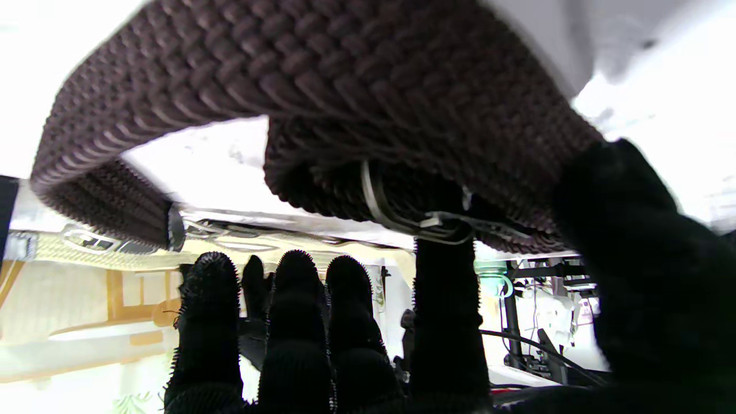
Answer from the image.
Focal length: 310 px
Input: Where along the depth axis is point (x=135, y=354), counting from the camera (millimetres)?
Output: That's 561 millimetres.
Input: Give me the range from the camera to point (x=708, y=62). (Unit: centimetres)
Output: Around 8.5 centimetres.
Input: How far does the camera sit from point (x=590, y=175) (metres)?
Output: I'd say 0.062 metres.
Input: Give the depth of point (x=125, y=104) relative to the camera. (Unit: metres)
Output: 0.065 metres, roughly.
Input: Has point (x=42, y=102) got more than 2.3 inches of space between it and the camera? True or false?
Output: True
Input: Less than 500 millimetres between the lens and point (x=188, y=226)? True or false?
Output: True
